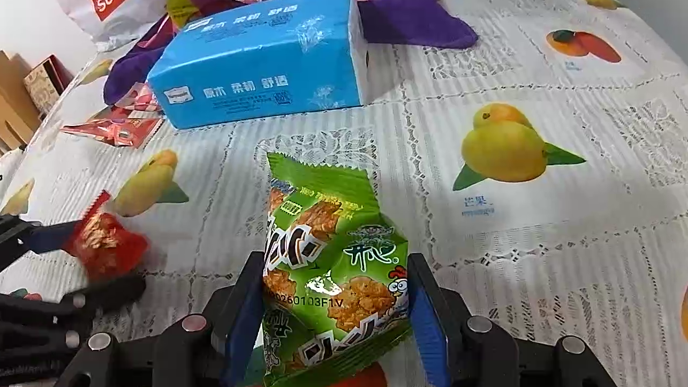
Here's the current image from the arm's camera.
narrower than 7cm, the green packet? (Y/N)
Y
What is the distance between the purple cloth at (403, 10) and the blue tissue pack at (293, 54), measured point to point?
~11.5cm
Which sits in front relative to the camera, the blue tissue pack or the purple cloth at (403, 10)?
The blue tissue pack
